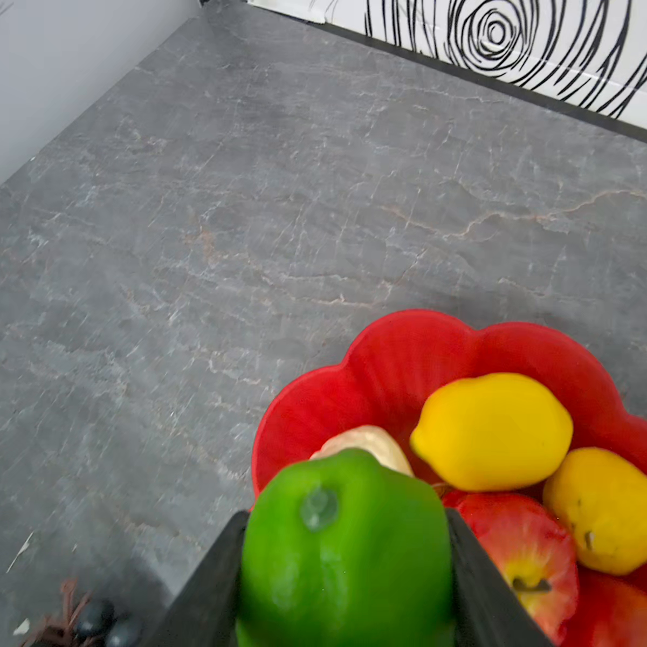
If this photo were mirrored left to right, would the lemon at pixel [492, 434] end up on the left half? yes
If the image were mistakenly rotated a full 360 degrees, which side of centre would the lemon land on, left or right? right
